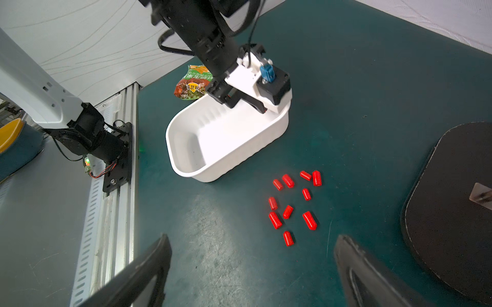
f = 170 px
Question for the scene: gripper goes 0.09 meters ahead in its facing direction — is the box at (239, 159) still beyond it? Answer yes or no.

Yes.

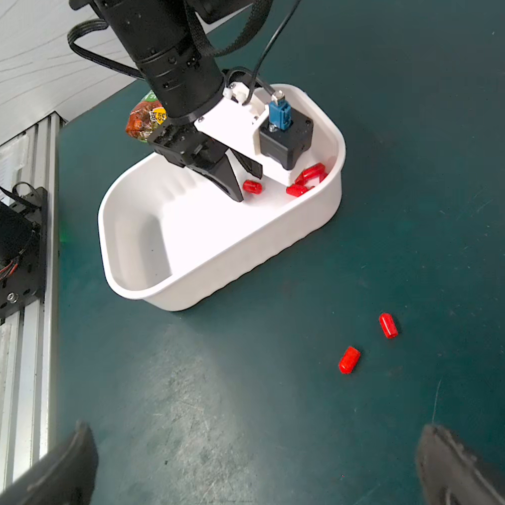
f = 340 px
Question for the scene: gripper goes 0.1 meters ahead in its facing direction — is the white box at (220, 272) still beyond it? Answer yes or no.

Yes.

